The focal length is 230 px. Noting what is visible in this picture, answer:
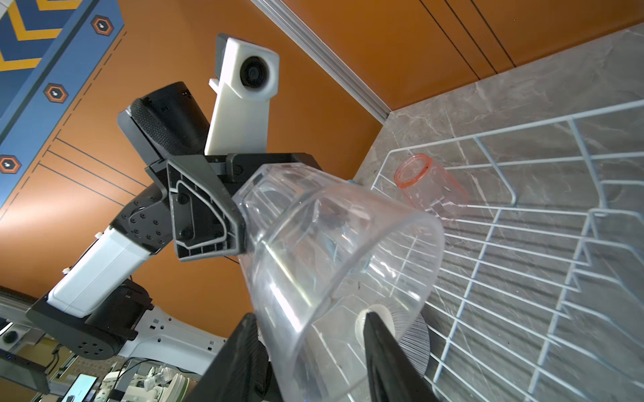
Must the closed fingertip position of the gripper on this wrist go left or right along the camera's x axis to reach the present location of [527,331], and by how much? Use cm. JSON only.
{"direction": "right", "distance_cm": 22.2}

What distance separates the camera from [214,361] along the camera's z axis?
0.07m

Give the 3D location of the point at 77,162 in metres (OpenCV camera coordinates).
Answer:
(-0.616, -0.077, 0.587)

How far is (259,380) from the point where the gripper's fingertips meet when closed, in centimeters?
48.6

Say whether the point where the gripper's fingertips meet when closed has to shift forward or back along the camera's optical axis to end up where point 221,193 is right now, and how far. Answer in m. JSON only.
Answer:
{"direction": "forward", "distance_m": 0.025}

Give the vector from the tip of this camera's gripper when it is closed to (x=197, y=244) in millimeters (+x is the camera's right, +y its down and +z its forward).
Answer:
(-72, -21, 47)

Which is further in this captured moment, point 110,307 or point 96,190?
point 96,190

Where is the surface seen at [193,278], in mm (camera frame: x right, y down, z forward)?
(-379, 247, 707)

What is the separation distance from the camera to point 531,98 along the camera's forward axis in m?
0.38

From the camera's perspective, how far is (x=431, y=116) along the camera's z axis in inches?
22.90

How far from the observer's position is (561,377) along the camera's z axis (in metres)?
0.21

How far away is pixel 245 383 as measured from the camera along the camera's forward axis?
7.4 centimetres

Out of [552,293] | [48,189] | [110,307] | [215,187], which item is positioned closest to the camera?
[215,187]

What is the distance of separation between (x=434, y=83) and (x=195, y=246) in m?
0.69

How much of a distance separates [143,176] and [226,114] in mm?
627

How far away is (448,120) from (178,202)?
22.53 inches

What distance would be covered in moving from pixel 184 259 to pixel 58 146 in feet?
2.37

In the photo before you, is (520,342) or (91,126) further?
(91,126)

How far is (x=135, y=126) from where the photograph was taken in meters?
0.21

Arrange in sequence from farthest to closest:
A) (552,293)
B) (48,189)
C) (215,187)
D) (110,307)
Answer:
1. (48,189)
2. (110,307)
3. (552,293)
4. (215,187)

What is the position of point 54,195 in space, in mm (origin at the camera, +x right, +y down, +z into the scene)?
(-670, 2, 580)

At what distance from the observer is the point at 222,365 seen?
0.07 metres

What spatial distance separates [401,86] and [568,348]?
2.155 ft

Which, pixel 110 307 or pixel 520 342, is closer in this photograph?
pixel 520 342

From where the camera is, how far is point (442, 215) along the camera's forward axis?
1.327 ft

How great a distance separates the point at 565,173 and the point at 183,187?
423 mm

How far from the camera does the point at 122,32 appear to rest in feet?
1.92
